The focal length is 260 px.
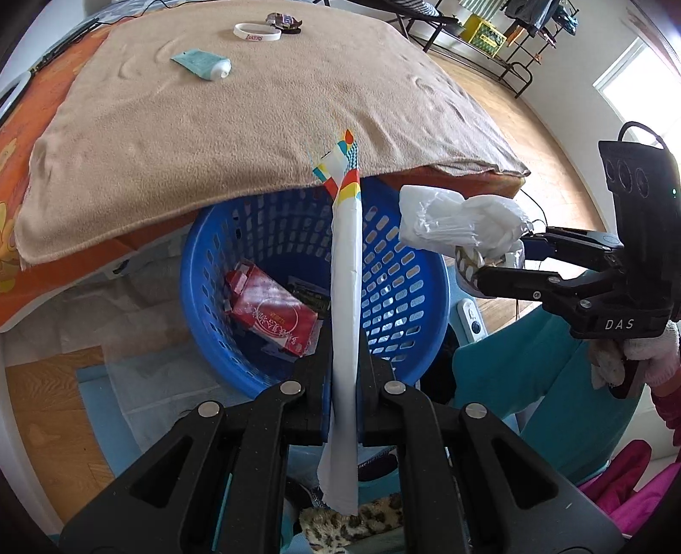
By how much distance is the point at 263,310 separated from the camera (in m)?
0.341

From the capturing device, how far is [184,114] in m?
0.160

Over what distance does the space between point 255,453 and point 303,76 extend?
30.2 centimetres

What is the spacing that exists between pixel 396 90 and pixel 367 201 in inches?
6.03

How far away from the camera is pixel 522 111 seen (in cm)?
168.0

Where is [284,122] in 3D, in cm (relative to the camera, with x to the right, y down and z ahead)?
(-4.6, -12.8, 18.9)

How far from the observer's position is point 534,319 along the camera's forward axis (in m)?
0.312

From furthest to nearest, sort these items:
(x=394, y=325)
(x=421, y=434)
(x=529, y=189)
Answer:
(x=529, y=189), (x=394, y=325), (x=421, y=434)

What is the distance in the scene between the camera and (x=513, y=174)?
0.325 meters

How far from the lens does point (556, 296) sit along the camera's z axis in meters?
0.110

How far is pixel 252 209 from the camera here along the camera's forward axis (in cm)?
27.6

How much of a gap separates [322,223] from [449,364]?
331 mm

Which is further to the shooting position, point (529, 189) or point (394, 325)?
point (529, 189)

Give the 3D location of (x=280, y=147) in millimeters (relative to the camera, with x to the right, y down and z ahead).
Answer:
(-45, -96, 178)

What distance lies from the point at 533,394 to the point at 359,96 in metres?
0.447

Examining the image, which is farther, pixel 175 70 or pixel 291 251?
pixel 291 251

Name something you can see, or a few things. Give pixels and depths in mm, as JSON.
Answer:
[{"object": "blue plastic basket", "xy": [408, 316], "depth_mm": 294}, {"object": "flat white paper wrapper", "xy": [346, 273], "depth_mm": 102}, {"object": "red carton", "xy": [272, 316], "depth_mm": 348}]

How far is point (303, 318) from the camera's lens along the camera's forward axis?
0.387m
